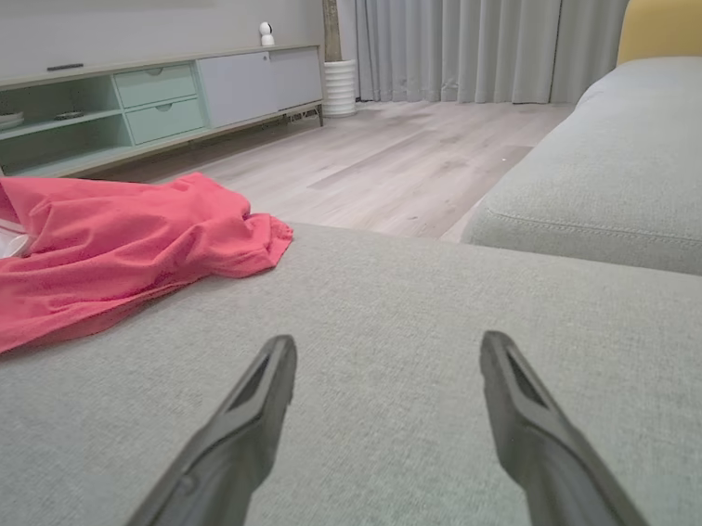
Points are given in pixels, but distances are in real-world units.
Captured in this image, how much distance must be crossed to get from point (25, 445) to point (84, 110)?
225.4cm

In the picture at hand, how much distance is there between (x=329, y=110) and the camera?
11.508 feet

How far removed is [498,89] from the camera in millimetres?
3597

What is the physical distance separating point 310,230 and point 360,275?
149 mm

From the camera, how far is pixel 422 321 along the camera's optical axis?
0.954 feet

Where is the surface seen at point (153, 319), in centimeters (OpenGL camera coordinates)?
(-14.2, -4.1, -33.7)

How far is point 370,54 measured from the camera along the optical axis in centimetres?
399.6

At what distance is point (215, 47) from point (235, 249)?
288.8 centimetres

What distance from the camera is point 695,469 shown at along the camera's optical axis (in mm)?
170

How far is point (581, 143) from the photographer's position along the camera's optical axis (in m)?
0.761

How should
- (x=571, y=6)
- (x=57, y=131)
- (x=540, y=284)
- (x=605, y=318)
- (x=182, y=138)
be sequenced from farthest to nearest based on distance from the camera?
(x=571, y=6) → (x=182, y=138) → (x=57, y=131) → (x=540, y=284) → (x=605, y=318)

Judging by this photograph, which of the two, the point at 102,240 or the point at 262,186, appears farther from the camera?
the point at 262,186

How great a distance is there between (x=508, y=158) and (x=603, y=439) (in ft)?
6.936

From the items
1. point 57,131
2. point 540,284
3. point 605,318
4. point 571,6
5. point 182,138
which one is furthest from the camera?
point 571,6

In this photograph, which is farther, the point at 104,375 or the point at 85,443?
the point at 104,375

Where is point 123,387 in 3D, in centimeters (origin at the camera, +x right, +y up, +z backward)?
(-13.4, -7.4, -27.1)

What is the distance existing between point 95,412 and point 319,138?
2.737 metres

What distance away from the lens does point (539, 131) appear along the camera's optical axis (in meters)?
2.582

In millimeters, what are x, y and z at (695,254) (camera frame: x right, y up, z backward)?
(380, 11, -480)

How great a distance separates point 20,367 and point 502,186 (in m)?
0.600

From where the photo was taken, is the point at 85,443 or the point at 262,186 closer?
the point at 85,443

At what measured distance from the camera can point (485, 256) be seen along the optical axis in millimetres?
400

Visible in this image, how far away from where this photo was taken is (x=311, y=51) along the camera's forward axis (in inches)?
119.57
